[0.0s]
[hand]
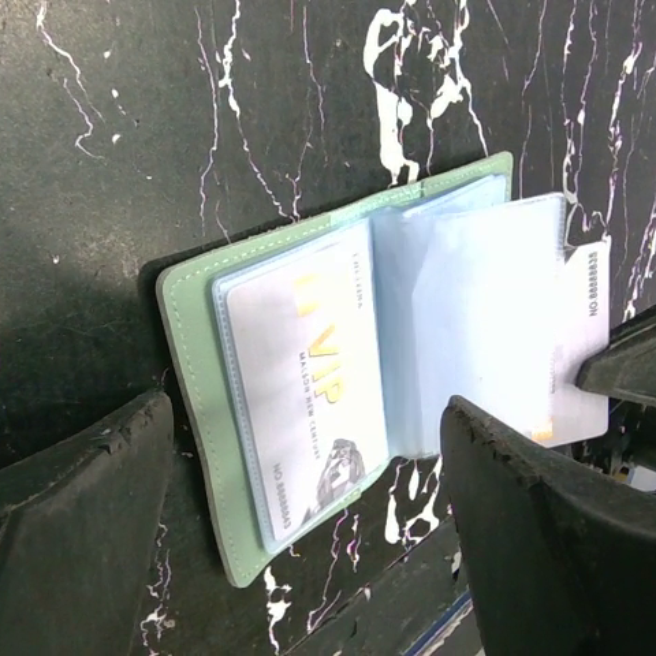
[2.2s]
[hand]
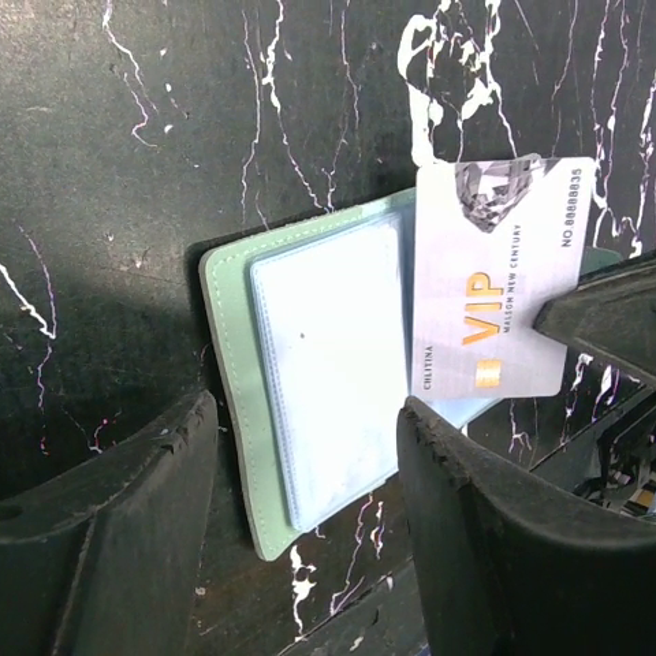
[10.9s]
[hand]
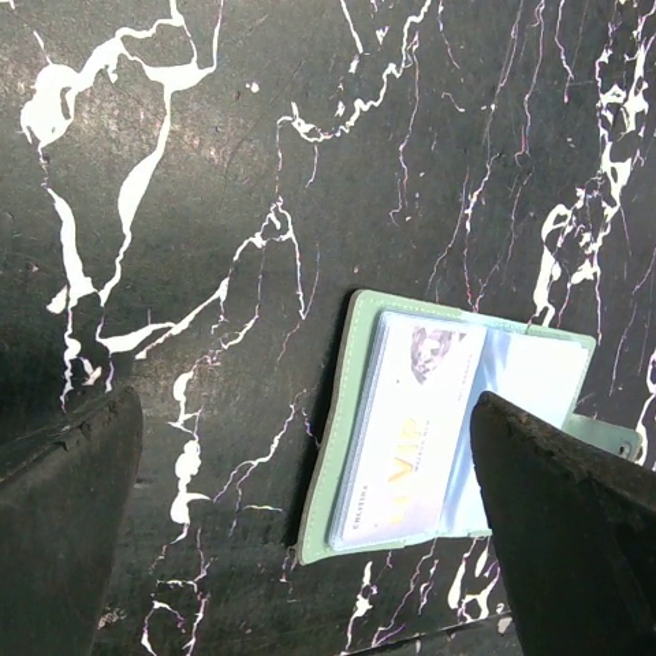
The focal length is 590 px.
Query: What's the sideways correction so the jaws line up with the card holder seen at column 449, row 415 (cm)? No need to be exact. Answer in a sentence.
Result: Measured left/right from the fingertips, the card holder seen at column 449, row 415 sits 6 centimetres right.
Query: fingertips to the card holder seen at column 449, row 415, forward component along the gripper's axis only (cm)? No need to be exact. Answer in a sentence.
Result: Ignoring sideways offset, the card holder seen at column 449, row 415 is ahead of the fingertips along the gripper's pointing direction by 5 centimetres.
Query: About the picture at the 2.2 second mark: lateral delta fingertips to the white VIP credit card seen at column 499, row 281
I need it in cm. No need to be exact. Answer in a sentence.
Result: The arm's lateral step to align the jaws with the white VIP credit card seen at column 499, row 281 is 6 centimetres right.
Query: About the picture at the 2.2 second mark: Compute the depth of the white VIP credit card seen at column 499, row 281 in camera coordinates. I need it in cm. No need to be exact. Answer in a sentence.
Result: The white VIP credit card seen at column 499, row 281 appears at a camera distance of 19 centimetres.
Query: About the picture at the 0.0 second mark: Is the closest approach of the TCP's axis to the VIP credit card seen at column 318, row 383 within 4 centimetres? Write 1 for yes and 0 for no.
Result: 1
